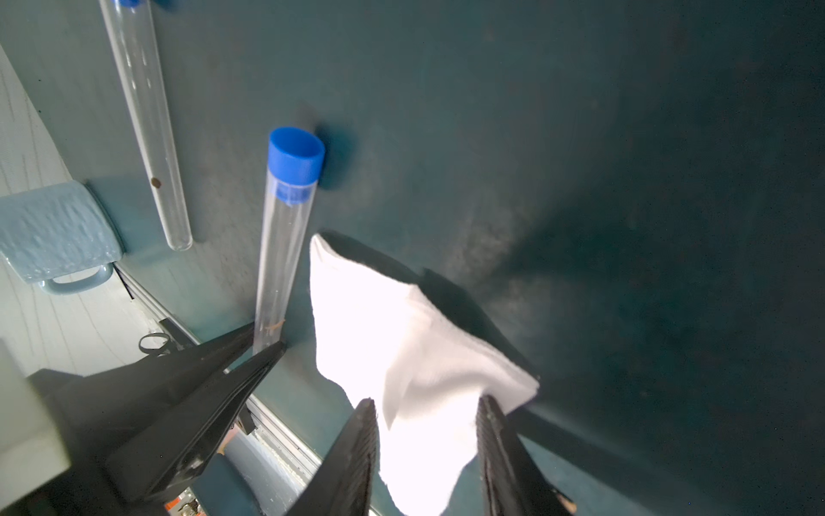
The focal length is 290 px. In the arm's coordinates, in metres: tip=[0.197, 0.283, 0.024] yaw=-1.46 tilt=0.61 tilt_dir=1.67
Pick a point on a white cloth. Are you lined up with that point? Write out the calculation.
White cloth: at (380, 321)
Where the gripper would land, going straight down: (438, 395)
Offset right in the image ~ -0.026 m
Offset up in the image ~ 0.017 m
Image right, in the arm's axes = (cos(yaw), sin(yaw)) = (cos(-1.46), sin(-1.46)) = (0.111, -0.994)
Image up, in the arm's axes = (-sin(yaw), cos(yaw)) = (0.994, 0.111)
Move = offset right * image right + offset up * image up = -0.026 * (0.111, -0.994) + 0.017 * (0.994, 0.111) = (0.014, 0.028) m
New position = tip + move = (0.197, 0.283) + (0.014, 0.028) = (0.211, 0.311) m
Length of the move = sqrt(0.014**2 + 0.028**2) = 0.031 m
Lined up (within 0.02 m)? 0.031 >= 0.02, so no
